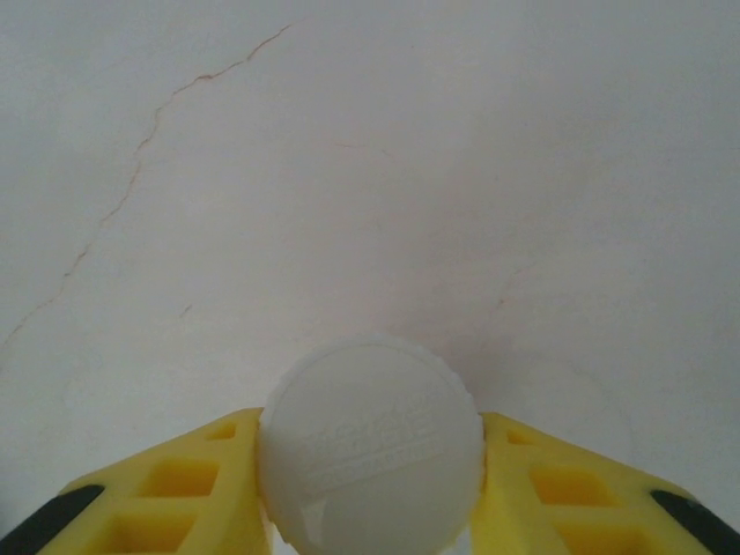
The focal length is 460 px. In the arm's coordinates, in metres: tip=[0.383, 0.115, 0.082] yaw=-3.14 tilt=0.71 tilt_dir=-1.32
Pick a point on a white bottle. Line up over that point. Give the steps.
White bottle: pixel (367, 439)
Where the gripper would land: (374, 439)
Offset right in the picture ~ 0.001 m
Offset up in the picture ~ 0.002 m
Picture right, in the arm's axes = (cos(yaw), sin(yaw)) = (cos(-3.14), sin(-3.14)) = (-1.000, -0.002)
Picture up, in the arm's axes = (-sin(yaw), cos(yaw)) = (0.002, -1.000)
Move = offset right * picture right + offset up * picture up = 0.001 * (-1.000, -0.002) + 0.002 * (0.002, -1.000) = (-0.001, -0.002) m
Goal = tip + move = (0.383, 0.115) + (-0.001, -0.002) = (0.382, 0.113) m
Distance to move = sqrt((-0.001)**2 + (-0.002)**2) = 0.002 m
Lined up before moving (within 0.02 m)? 0.002 < 0.02, so yes
